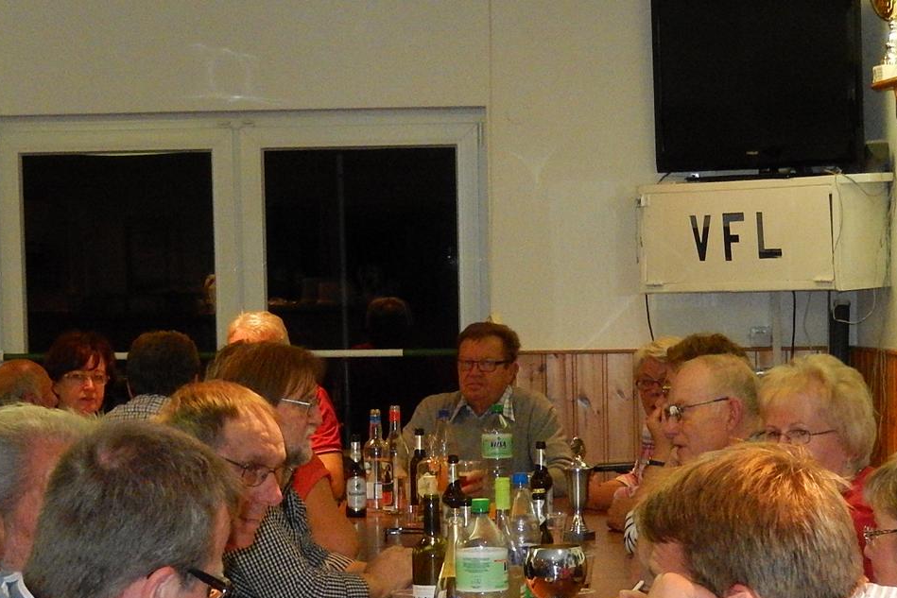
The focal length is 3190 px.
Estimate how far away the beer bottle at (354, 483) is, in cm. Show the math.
Opposite edges: (356, 439), (356, 518)
Real size: about 24.3 cm
Size in pixels = 518 - 439 = 79 px
Distance from the camera = focal length * real size / size in pixels = 3190 * 24.3 / 79 = 981.2 cm
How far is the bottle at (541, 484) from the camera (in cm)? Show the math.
Opposite edges: (543, 440), (543, 528)
Real size: about 25.6 cm
Size in pixels = 528 - 440 = 88 px
Distance from the camera = focal length * real size / size in pixels = 3190 * 25.6 / 88 = 928.0 cm
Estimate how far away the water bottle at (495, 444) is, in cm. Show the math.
Opposite edges: (497, 404), (497, 478)
Real size: about 21.5 cm
Size in pixels = 478 - 404 = 74 px
Distance from the camera = focal length * real size / size in pixels = 3190 * 21.5 / 74 = 926.8 cm
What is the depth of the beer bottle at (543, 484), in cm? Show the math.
Opposite edges: (543, 440), (543, 528)
Real size: about 25.6 cm
Size in pixels = 528 - 440 = 88 px
Distance from the camera = focal length * real size / size in pixels = 3190 * 25.6 / 88 = 928.0 cm
